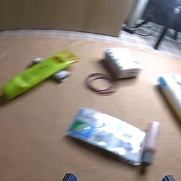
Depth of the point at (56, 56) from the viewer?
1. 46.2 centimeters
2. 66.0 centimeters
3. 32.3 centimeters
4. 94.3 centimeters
3
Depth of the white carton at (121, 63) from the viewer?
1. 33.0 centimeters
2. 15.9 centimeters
1
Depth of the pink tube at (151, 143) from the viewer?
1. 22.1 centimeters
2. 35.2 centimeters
1
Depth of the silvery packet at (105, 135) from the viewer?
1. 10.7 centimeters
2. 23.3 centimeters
2
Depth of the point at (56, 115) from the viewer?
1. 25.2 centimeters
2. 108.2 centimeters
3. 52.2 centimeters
1
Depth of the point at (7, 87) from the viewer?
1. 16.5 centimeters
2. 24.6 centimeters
2
